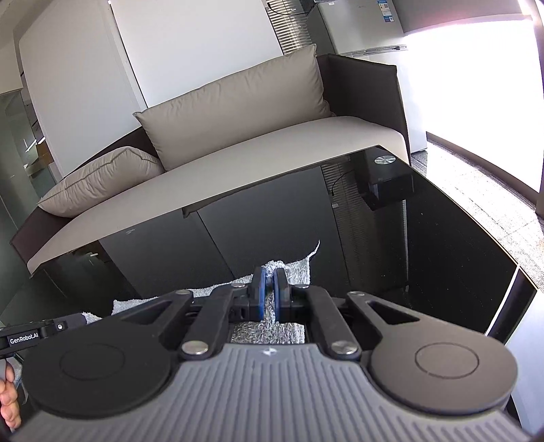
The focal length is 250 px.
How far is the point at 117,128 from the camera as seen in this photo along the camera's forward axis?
1.403m

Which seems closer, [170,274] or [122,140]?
[170,274]

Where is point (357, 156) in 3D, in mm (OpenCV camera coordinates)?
(164, -112, 449)

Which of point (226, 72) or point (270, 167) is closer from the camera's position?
point (270, 167)

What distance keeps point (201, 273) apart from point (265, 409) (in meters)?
0.277

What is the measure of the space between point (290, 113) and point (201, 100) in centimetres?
42.5

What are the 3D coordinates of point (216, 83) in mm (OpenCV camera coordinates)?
(-256, -639, 1079)

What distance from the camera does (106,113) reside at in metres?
1.350

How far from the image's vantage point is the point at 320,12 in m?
0.999

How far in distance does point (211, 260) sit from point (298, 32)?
69.60 inches

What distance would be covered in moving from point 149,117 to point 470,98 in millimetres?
1607

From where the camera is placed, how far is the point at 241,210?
0.411 m

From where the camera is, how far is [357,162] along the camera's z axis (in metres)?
0.425

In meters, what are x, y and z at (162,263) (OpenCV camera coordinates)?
(-0.163, 0.071, 0.355)

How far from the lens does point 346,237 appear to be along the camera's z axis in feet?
0.871

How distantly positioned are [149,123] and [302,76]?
0.787 meters

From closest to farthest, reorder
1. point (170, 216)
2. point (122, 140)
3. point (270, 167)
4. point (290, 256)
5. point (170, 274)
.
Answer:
point (290, 256) < point (170, 274) < point (170, 216) < point (270, 167) < point (122, 140)

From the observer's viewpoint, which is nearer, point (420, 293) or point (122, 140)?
point (420, 293)

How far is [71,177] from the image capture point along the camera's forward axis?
3.922 feet

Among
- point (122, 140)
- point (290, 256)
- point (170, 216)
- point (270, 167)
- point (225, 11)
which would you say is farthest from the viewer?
point (122, 140)

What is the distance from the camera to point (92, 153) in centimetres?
147.8

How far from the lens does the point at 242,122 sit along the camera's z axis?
1103 millimetres

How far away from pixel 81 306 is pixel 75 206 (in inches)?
50.50
